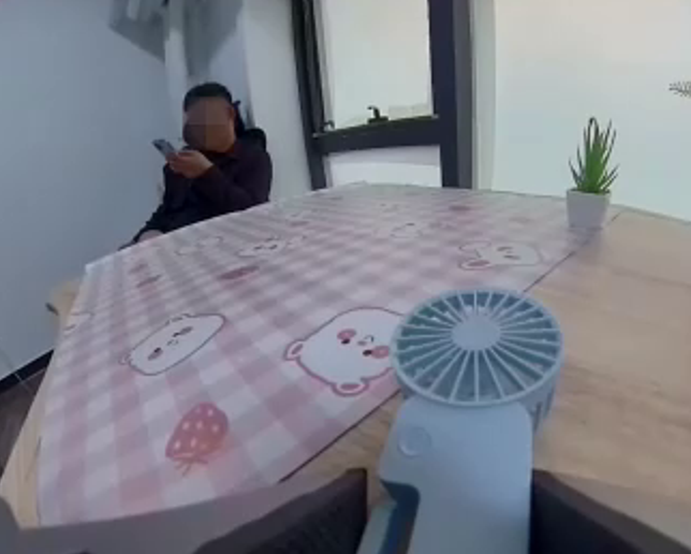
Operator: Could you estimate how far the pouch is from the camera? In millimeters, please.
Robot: Pouch not found.
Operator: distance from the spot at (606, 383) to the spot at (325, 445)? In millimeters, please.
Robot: About 140 mm.
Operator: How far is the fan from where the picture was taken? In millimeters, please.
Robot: About 89 mm.
